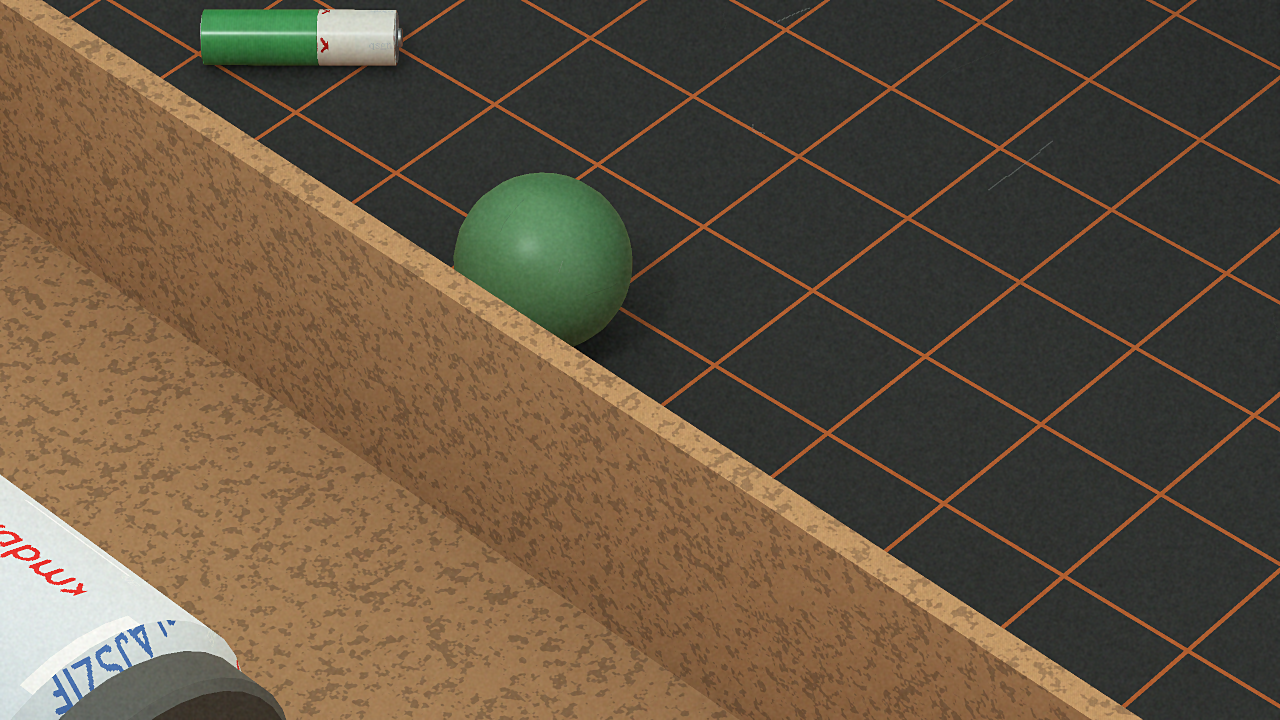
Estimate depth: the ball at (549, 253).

approx. 117.1 cm

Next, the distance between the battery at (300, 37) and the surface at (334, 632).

approx. 20.4 cm

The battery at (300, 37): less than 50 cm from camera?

no

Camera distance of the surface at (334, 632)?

approx. 112.9 cm

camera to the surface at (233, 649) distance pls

approx. 112.5 cm

